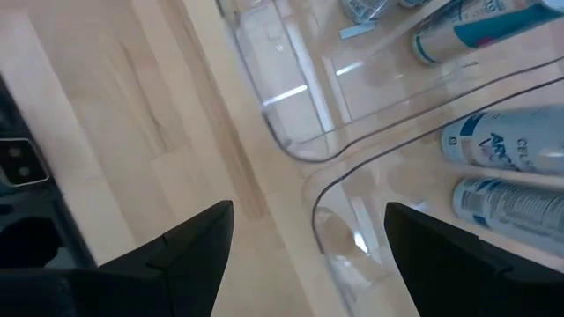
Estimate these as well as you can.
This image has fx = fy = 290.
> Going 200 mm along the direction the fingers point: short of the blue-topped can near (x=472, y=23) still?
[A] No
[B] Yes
[A]
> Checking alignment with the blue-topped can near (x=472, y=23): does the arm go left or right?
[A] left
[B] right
[B]
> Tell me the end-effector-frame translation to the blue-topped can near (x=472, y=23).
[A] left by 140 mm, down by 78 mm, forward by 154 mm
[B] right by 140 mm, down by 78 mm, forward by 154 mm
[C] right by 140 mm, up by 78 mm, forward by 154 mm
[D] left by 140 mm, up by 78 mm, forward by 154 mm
[C]
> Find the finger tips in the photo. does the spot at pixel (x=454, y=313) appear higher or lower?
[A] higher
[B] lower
[B]
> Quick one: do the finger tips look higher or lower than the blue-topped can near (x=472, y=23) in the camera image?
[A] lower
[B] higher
[A]
